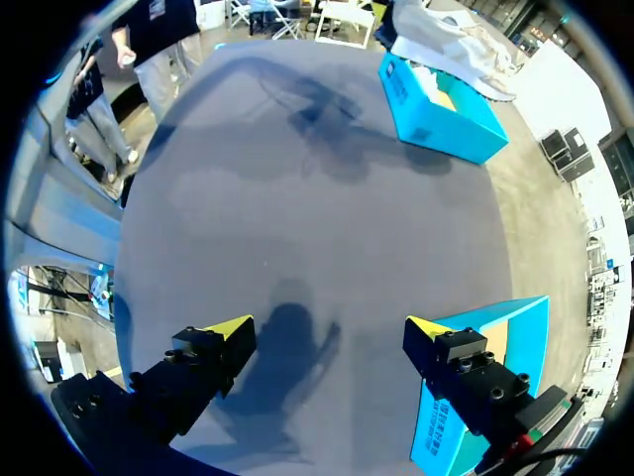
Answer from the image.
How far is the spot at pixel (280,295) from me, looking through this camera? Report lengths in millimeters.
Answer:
319 mm
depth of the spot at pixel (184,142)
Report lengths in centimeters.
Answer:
35 cm
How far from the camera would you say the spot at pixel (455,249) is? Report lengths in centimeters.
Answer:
40 cm
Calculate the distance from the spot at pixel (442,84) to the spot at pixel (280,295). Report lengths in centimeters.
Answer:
88 cm
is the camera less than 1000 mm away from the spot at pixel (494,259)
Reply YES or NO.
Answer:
YES
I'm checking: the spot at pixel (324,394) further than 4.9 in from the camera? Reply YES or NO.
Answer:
YES
